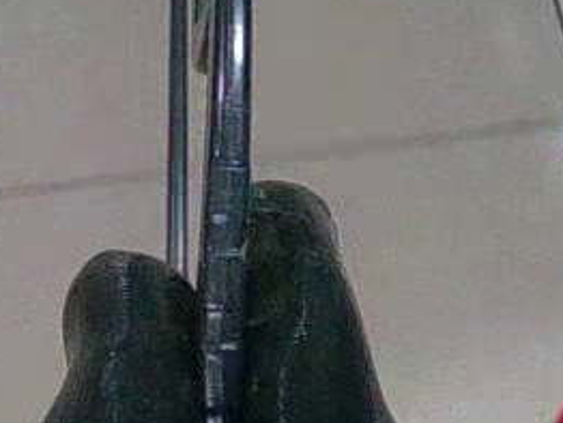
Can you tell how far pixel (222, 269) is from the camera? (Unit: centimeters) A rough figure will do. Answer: 8
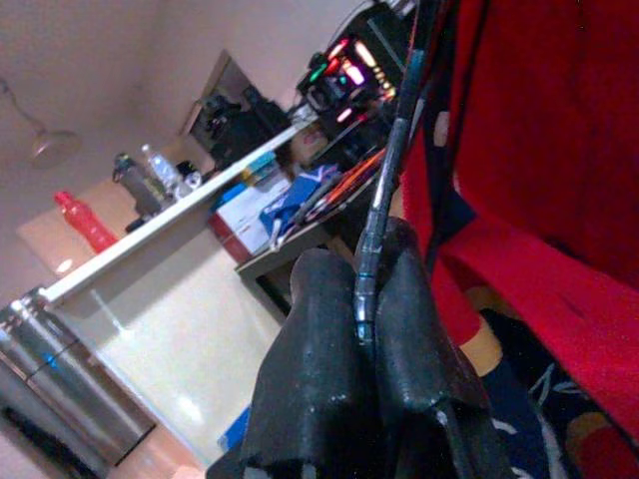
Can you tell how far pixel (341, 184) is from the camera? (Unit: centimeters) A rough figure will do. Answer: 114
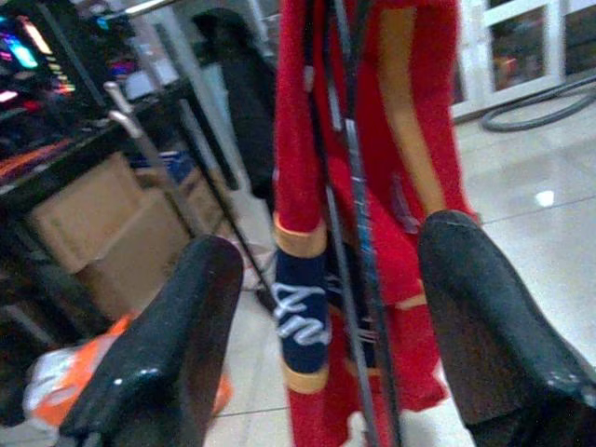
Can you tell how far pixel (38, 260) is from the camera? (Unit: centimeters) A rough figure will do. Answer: 94
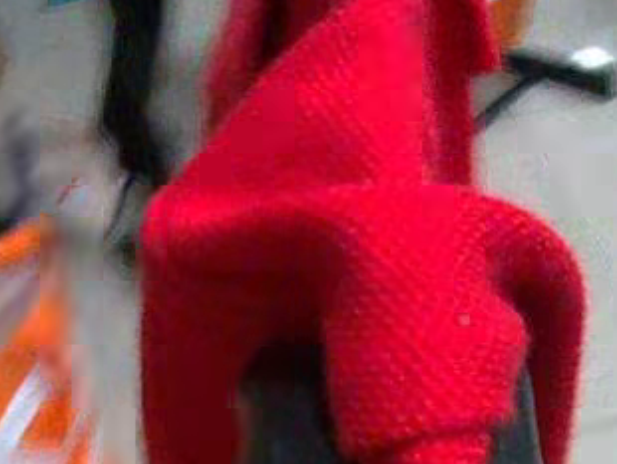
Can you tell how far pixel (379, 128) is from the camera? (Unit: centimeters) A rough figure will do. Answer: 9
